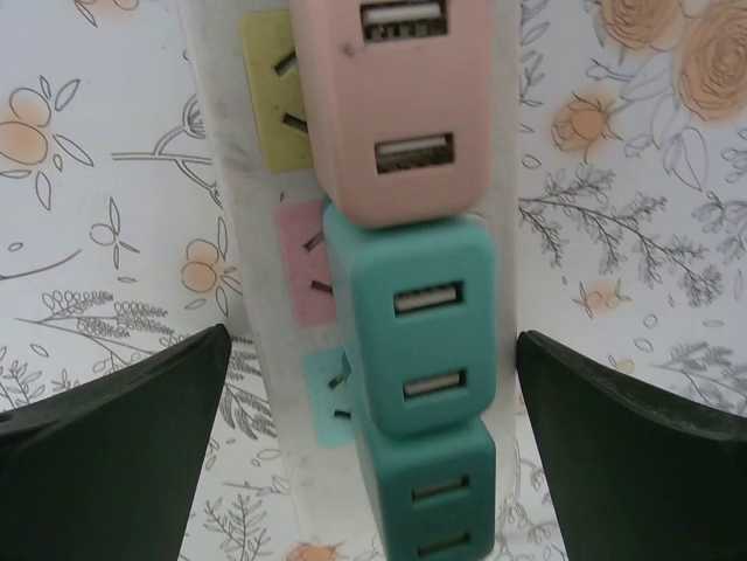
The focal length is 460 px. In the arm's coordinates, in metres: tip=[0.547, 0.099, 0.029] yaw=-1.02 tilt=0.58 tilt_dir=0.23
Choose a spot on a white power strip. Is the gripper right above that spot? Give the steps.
White power strip: pixel (333, 511)
Where the gripper would land: (370, 337)
Gap right in the image ≈ -0.015 m
Gap up in the image ≈ -0.057 m
Image right, in the arm's axes = (cos(yaw), sin(yaw)) = (cos(-1.02), sin(-1.02)) = (0.523, -0.852)
Image up, in the arm's axes = (-sin(yaw), cos(yaw)) = (0.852, 0.523)
Move = gap right × image right + gap up × image up = -0.015 × (0.523, -0.852) + (-0.057) × (0.852, 0.523) = (-0.056, -0.017) m
Target = tip + move = (0.547, 0.099) + (-0.056, -0.017) = (0.491, 0.082) m
Length of the move = √((-0.056)² + (-0.017)²) = 0.059 m
Lined up (within 0.02 m)? 0.059 ≥ 0.02, so no
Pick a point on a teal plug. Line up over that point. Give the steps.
Teal plug: pixel (413, 286)
Where the gripper would land: (370, 337)
Gap right in the image ≈ -0.005 m, ignoring height (the point only appears right of the landing spot because of the viewpoint)
Gap up in the image ≈ 0.040 m
Image right, in the arm's axes = (cos(yaw), sin(yaw)) = (cos(-1.02), sin(-1.02)) = (0.523, -0.852)
Image up, in the arm's axes = (-sin(yaw), cos(yaw)) = (0.852, 0.523)
Move = gap right × image right + gap up × image up = -0.005 × (0.523, -0.852) + 0.040 × (0.852, 0.523) = (0.031, 0.025) m
Target = tip + move = (0.547, 0.099) + (0.031, 0.025) = (0.578, 0.124) m
Length of the move = √(0.031² + 0.025²) = 0.040 m
Lined up before moving (within 0.02 m)? 0.040 ≥ 0.02, so no
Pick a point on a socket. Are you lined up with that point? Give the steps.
Socket: pixel (271, 63)
Where the gripper would land: (370, 337)
Gap right in the image ≈ -0.025 m
Gap up in the image ≈ 0.079 m
Image right, in the arm's axes = (cos(yaw), sin(yaw)) = (cos(-1.02), sin(-1.02)) = (0.523, -0.852)
Image up, in the arm's axes = (-sin(yaw), cos(yaw)) = (0.852, 0.523)
Move = gap right × image right + gap up × image up = -0.025 × (0.523, -0.852) + 0.079 × (0.852, 0.523) = (0.054, 0.063) m
Target = tip + move = (0.547, 0.099) + (0.054, 0.063) = (0.601, 0.162) m
Length of the move = √(0.054² + 0.063²) = 0.083 m
Lined up (within 0.02 m)? 0.083 ≥ 0.02, so no
